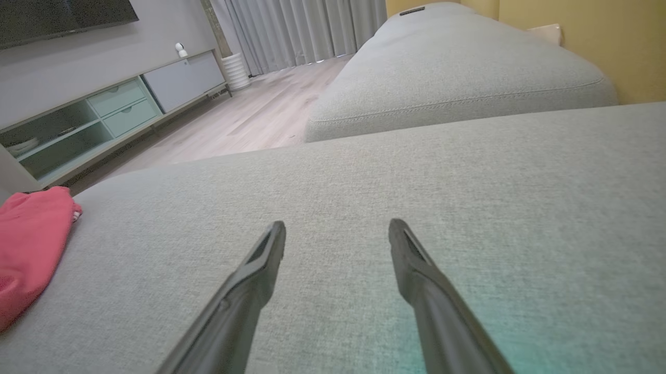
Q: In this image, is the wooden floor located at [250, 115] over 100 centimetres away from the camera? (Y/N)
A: Y
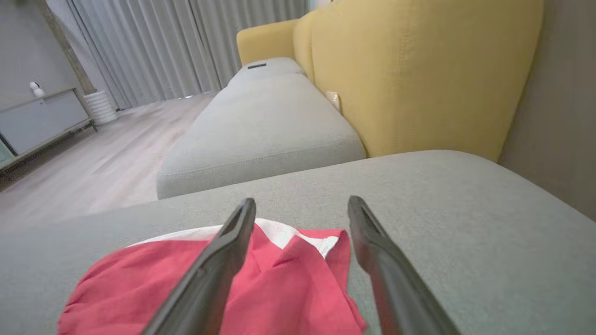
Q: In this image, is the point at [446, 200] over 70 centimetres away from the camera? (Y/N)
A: N
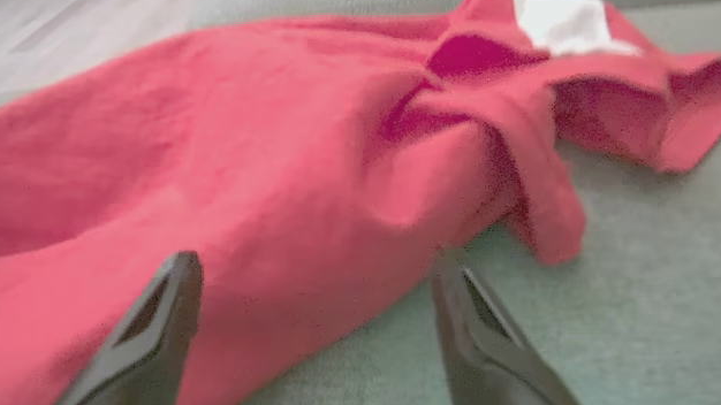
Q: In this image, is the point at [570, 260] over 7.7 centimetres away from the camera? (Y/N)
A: Y
